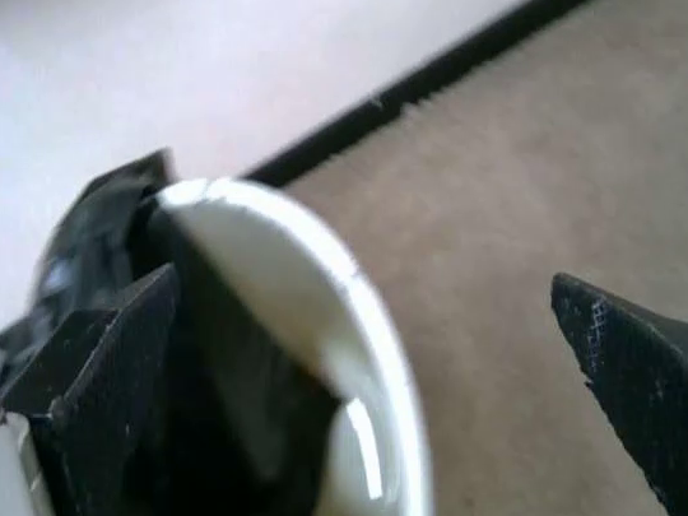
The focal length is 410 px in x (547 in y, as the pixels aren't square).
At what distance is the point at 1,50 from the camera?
45.3cm

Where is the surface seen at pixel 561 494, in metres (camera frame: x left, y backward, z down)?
(-0.212, -0.414, 0.174)

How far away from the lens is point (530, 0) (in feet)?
2.091

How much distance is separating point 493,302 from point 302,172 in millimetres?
341

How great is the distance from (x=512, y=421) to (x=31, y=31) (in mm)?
635

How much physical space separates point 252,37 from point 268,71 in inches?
1.86

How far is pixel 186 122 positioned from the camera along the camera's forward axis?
591mm

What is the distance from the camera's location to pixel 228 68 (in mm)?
559

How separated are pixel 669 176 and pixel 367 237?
361 mm

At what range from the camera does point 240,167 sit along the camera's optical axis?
672 millimetres

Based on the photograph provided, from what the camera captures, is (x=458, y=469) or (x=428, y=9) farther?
(x=428, y=9)

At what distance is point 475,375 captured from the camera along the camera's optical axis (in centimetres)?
48.3

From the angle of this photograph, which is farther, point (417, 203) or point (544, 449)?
point (417, 203)

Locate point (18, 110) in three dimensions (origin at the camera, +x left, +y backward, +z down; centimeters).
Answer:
(41.9, -49.9, -14.3)

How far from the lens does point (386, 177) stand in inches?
24.72

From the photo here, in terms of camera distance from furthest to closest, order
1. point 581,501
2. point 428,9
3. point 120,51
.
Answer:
point 428,9 → point 120,51 → point 581,501

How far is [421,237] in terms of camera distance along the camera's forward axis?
573 mm

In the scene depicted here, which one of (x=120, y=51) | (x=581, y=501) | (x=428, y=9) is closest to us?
(x=581, y=501)

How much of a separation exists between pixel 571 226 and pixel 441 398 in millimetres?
223

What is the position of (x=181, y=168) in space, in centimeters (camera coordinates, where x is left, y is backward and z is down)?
(25.8, -63.8, -10.6)

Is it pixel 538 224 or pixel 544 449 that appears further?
pixel 538 224

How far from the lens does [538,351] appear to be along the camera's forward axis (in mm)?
474

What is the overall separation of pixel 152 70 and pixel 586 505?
61.7 centimetres
